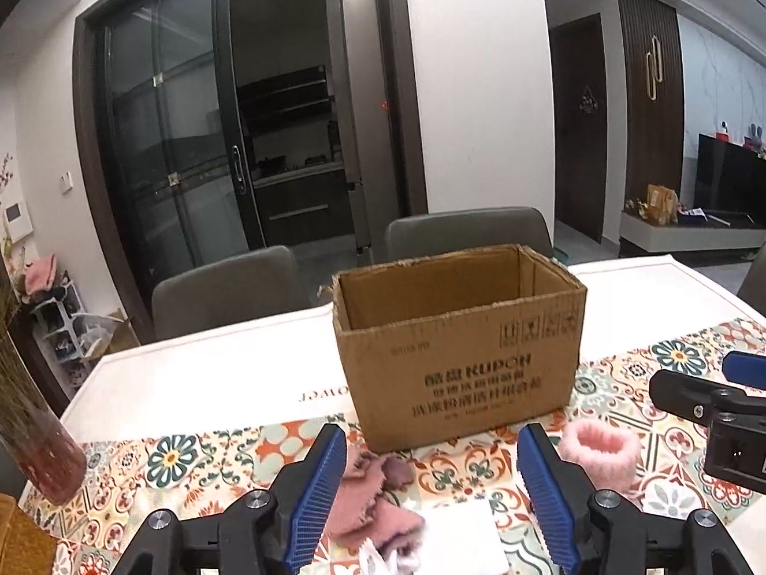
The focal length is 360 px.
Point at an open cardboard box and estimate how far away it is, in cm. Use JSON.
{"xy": [459, 346], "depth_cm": 30.2}
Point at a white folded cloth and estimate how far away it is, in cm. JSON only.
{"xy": [465, 542], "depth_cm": 26.9}
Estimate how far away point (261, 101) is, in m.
2.522
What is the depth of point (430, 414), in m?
0.337
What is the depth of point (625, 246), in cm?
244.4
